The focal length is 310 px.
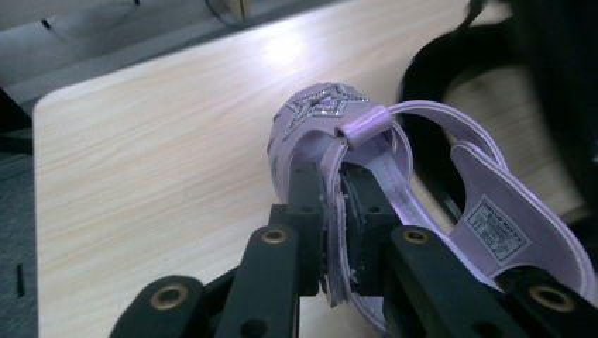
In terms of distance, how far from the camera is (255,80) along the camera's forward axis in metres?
0.30

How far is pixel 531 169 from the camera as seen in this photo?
0.25m

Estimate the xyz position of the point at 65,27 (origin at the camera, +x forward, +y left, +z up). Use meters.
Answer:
(1.401, 1.078, 0.655)

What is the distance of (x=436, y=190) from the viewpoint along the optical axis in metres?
0.24

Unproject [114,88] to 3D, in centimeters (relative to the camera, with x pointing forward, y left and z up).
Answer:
(30.2, 18.3, 8.1)

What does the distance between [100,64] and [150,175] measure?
4.359 ft

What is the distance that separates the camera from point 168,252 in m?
0.22

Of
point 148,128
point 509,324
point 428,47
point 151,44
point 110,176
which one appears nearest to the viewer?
point 509,324

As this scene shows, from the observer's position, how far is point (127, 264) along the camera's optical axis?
0.22m

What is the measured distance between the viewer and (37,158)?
264 millimetres

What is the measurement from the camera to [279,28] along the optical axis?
342mm

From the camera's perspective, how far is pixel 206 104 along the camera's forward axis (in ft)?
0.95

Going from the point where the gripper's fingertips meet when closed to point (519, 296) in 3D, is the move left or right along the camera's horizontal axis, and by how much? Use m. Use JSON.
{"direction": "right", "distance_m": 0.031}

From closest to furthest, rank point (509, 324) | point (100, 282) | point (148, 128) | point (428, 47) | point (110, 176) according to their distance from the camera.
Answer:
1. point (509, 324)
2. point (100, 282)
3. point (110, 176)
4. point (148, 128)
5. point (428, 47)

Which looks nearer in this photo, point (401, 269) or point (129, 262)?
point (401, 269)

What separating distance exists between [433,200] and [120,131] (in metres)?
0.28

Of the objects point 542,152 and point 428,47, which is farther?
point 428,47

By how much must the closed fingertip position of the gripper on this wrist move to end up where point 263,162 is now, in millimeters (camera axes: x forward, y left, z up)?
(143, 40, 13)

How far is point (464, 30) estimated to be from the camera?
1.004 feet

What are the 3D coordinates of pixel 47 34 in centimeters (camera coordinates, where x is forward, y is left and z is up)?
(138.0, 114.4, 61.3)

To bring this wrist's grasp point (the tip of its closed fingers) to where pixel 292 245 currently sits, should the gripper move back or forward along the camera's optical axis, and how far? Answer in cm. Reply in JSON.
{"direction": "back", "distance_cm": 4.5}

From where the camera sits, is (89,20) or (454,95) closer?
(454,95)

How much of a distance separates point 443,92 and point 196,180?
0.24m

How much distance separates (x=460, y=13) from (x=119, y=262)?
16.43 inches

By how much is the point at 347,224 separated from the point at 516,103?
27.8 cm

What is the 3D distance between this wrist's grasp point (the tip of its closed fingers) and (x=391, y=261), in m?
0.04
